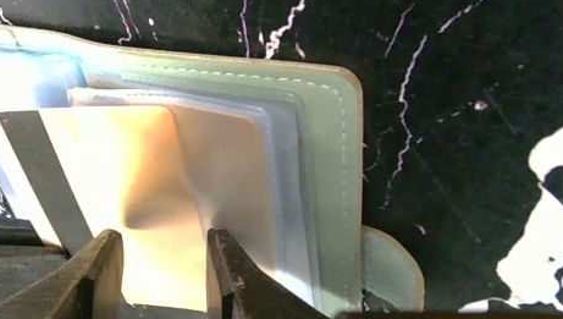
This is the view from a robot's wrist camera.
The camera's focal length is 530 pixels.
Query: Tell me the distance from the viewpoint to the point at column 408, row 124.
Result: ~10.4 cm
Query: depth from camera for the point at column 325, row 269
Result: ~13.4 cm
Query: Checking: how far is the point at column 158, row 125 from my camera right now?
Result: ~12.6 cm
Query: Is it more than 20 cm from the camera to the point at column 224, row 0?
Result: no
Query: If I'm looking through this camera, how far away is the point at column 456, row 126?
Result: ~10.0 cm
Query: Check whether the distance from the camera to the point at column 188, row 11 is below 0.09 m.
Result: no
